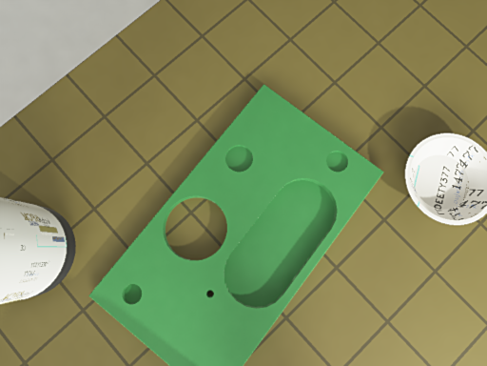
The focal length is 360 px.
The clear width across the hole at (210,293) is 5 mm.
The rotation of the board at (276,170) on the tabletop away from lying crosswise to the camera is 52°.
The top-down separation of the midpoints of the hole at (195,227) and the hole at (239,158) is 60 mm.
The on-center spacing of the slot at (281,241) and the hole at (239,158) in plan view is 68 mm.
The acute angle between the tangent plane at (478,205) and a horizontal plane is 56°.
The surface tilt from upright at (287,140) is 90°.
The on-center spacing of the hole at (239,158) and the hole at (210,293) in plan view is 99 mm.
